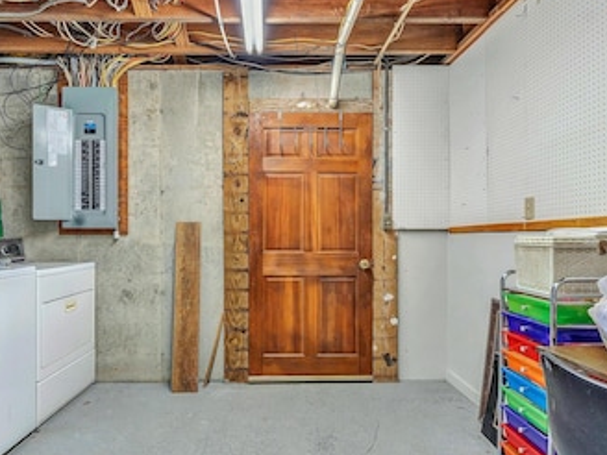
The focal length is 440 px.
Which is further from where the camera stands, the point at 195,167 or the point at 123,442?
the point at 195,167

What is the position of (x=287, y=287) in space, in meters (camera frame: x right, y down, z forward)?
(-0.14, 0.52, 3.73)

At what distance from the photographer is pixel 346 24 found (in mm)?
2904

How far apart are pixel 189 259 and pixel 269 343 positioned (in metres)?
0.97

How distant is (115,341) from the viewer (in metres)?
3.62

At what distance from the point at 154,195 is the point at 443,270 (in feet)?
8.30

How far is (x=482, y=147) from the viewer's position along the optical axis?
3.31 meters

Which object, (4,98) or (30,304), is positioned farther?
(4,98)

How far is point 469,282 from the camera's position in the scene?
3.42m

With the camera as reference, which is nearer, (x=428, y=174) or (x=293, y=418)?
(x=293, y=418)

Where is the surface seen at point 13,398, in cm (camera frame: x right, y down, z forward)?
(-163, 97, 238)

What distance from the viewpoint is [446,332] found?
377 centimetres

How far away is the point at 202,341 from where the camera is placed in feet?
12.0

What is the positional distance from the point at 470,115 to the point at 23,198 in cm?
363

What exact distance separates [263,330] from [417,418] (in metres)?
1.42

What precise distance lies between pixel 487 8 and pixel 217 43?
1936mm

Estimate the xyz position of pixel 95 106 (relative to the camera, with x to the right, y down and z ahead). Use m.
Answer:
(-1.66, -0.94, 3.56)

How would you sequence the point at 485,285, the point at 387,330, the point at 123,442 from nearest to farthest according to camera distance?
the point at 123,442 → the point at 485,285 → the point at 387,330

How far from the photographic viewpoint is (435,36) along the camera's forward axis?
3.67 meters

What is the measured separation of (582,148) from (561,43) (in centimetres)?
60

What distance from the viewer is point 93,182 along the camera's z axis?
3525mm

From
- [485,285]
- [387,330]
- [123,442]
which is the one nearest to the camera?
[123,442]

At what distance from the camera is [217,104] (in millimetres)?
3820
